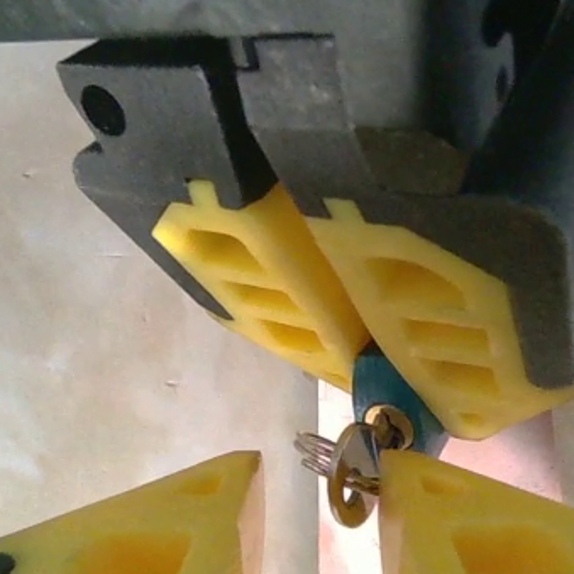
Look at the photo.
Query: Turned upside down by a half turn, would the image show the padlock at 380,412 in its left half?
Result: yes
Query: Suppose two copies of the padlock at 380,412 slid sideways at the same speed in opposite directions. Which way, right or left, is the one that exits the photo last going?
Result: left
